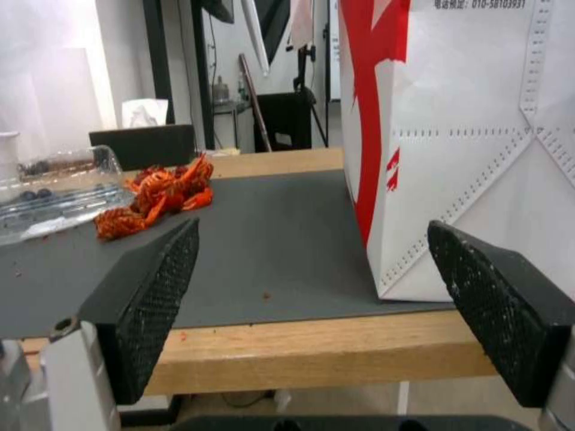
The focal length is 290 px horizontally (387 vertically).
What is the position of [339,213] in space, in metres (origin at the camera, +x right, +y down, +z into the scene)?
(0.067, -0.003, 0.390)

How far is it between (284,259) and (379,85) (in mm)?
154

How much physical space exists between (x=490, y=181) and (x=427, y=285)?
0.066 meters

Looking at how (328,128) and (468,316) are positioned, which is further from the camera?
(328,128)

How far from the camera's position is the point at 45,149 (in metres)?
0.844

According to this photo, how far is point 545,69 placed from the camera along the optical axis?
162mm

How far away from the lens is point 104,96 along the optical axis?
0.792 metres

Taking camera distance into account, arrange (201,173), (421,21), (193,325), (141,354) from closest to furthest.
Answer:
1. (141,354)
2. (421,21)
3. (193,325)
4. (201,173)

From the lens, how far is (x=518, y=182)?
180mm

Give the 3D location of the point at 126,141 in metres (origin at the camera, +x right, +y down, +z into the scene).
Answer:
(-0.413, -0.141, 0.727)

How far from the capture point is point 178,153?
75.1cm

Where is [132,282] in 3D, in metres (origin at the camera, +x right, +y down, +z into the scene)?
(-0.046, 0.015, 0.085)

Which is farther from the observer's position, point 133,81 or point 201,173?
point 133,81

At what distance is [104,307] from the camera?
0.076m

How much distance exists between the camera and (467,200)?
0.187m

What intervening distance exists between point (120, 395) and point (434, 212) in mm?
186

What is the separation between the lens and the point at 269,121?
9.250ft

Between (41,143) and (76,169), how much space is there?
0.446 m

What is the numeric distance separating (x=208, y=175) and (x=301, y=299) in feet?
1.194

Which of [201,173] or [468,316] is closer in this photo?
[468,316]

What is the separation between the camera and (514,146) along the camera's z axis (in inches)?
6.89

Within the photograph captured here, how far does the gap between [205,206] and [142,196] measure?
89 mm

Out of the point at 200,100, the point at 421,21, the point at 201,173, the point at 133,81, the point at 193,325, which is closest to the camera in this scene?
the point at 421,21
